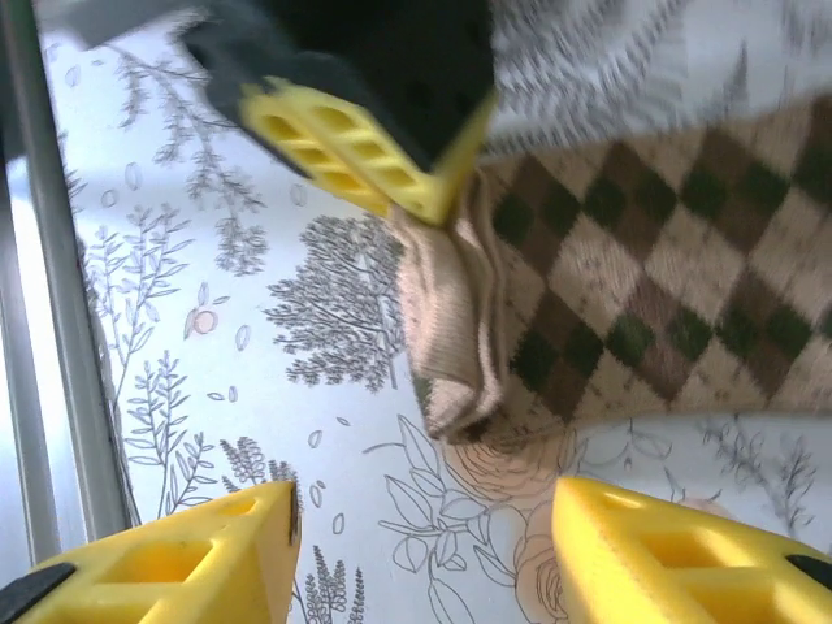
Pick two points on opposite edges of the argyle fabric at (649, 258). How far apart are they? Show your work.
Physical size ≈ 8.0 cm
Opposite edges: (640, 139), (662, 411)
Apparent size = sqrt((662 - 640)^2 + (411 - 139)^2) = 273 px
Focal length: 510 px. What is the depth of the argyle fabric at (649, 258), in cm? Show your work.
Distance = focal length * physical size / apparent size = 510 * 8.0 / 273 = 14.9 cm
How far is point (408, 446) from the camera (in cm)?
14.7
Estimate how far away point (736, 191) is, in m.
0.14
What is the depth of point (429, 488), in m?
0.14
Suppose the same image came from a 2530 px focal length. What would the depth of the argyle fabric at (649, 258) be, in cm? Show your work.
Distance = focal length * physical size / apparent size = 2530 * 8.0 / 273 = 74.1 cm
